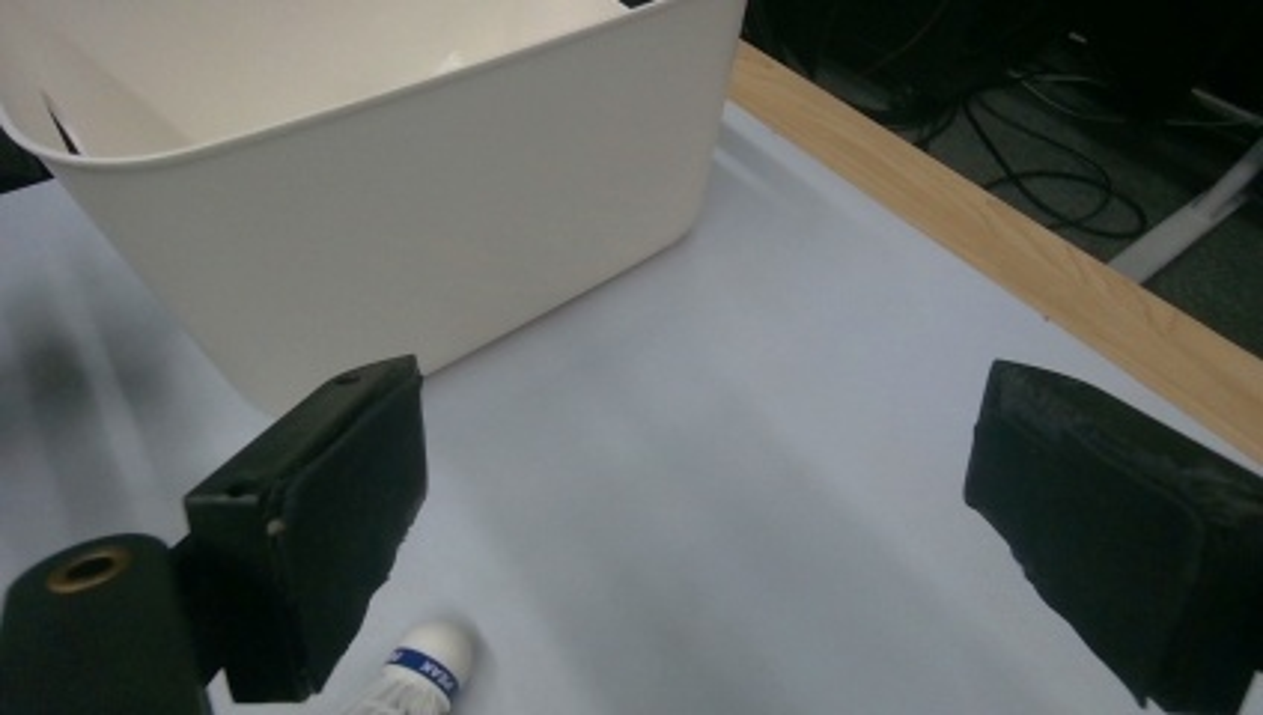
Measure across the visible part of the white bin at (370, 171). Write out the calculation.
Actual size ≈ 24.4 cm
Edges: (81, 205), (698, 205)
Apparent size = 698 - 81 = 617 px
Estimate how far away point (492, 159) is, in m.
0.222
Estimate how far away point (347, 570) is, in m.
0.071
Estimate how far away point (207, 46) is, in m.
0.300
